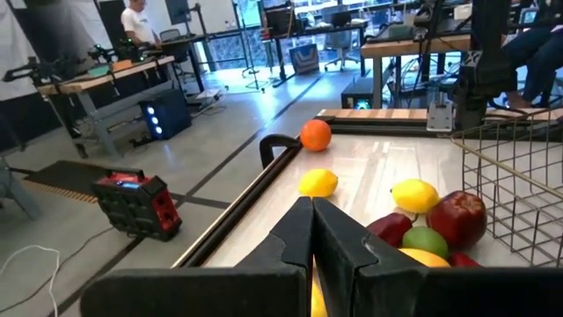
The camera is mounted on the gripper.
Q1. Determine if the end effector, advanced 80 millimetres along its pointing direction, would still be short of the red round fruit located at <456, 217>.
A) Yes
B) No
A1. A)

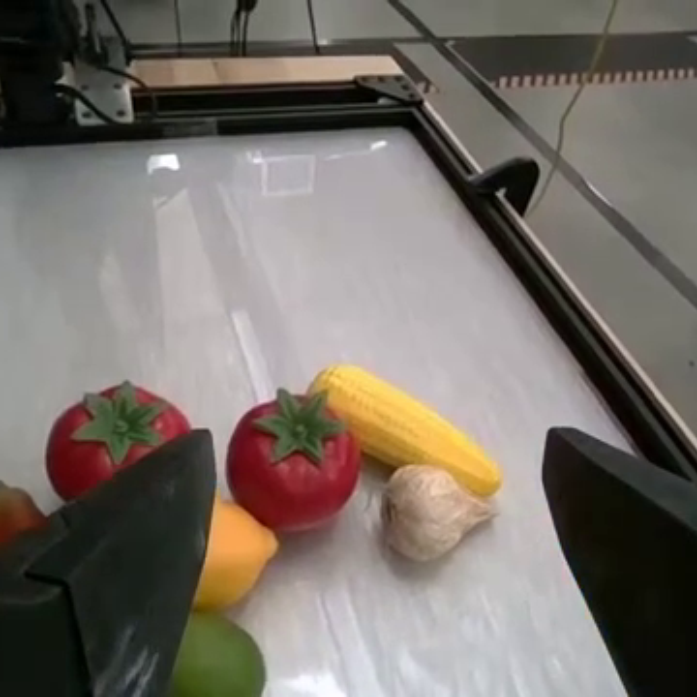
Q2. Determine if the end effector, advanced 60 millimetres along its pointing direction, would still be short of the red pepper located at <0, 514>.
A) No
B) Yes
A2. B)

